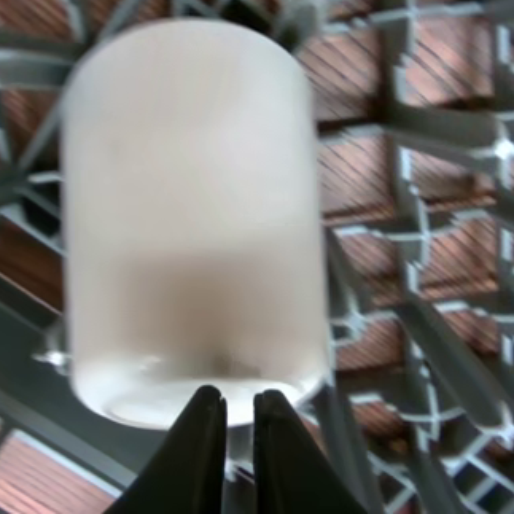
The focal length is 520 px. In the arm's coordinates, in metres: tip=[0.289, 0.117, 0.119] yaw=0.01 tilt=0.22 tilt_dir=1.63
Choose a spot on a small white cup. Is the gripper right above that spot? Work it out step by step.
Small white cup: at (194, 228)
Where the gripper would land: (237, 382)
Error right in the image ≈ -0.010 m
Error up in the image ≈ 0.030 m
Image right, in the arm's axes = (cos(yaw), sin(yaw)) = (cos(0.01), sin(0.01)) = (1.000, 0.010)
Image up, in the arm's axes = (-sin(yaw), cos(yaw)) = (-0.010, 1.000)
Move = error right × image right + error up × image up = -0.010 × (1.000, 0.010) + 0.030 × (-0.010, 1.000) = (-0.010, 0.030) m
Goal = tip + move = (0.289, 0.117) + (-0.010, 0.030) = (0.279, 0.147) m
Length of the move = √((-0.010)² + 0.030²) = 0.032 m
Lined up (within 0.02 m)? 0.032 ≥ 0.02, so no
